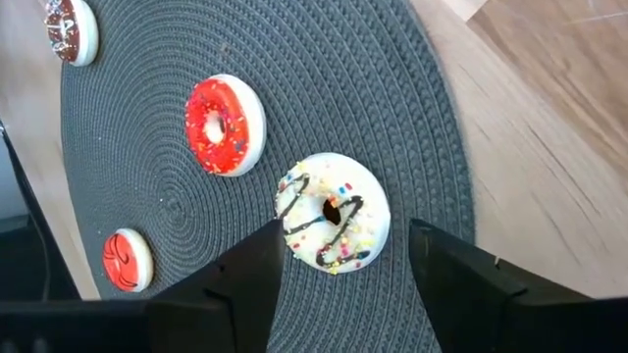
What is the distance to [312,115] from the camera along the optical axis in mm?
141

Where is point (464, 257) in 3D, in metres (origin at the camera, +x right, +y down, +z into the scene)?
(0.034, 0.019, 0.076)

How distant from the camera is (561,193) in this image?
0.314 feet

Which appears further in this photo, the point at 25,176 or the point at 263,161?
the point at 25,176

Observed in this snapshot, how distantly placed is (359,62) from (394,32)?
17mm

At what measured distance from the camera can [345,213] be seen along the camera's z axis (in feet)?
0.381

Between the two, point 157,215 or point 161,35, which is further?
point 157,215

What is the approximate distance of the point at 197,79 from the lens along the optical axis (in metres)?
0.180

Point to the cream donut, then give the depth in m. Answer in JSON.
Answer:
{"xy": [332, 211], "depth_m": 0.122}

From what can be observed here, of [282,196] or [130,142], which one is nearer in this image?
[282,196]

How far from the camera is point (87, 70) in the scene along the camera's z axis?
255 millimetres

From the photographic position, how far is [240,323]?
0.213 feet

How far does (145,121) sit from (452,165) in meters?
0.200

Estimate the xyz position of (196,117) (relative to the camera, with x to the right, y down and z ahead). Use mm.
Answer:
(-60, -30, 155)

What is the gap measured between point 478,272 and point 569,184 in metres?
0.051

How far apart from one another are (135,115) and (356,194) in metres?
0.187

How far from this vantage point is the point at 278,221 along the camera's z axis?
0.104m

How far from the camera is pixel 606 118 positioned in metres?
0.087
